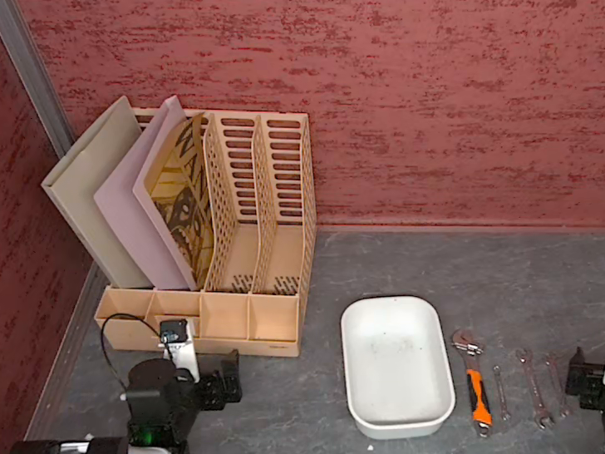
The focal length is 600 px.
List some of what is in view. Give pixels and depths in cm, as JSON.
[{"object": "small steel wrench", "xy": [523, 359], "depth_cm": 103.8}, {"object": "grey-green folder board", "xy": [73, 187], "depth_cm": 89.0}]
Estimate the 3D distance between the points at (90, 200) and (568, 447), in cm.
81.1
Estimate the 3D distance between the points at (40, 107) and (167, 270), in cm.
35.4
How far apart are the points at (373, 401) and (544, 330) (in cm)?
33.9
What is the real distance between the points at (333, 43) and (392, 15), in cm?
10.2
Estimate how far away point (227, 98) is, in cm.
103.4
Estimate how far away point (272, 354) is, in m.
1.03
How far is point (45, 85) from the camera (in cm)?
99.2
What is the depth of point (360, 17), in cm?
91.8
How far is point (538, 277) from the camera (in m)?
1.16
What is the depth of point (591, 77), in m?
1.01
